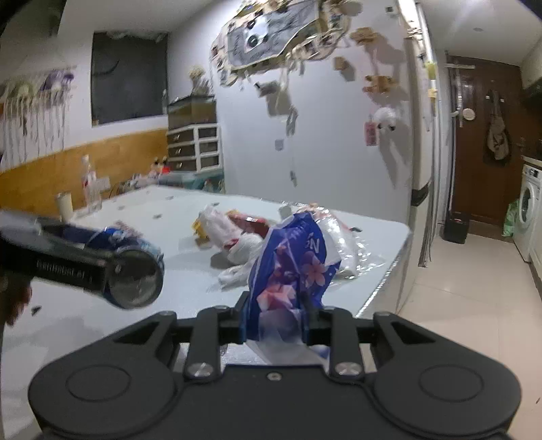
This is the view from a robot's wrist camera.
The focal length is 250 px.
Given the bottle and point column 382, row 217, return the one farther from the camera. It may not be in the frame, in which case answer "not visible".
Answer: Point column 382, row 217
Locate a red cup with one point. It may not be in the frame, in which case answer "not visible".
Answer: not visible
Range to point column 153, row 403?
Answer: Around 4.0 centimeters
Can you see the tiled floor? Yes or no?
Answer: Yes
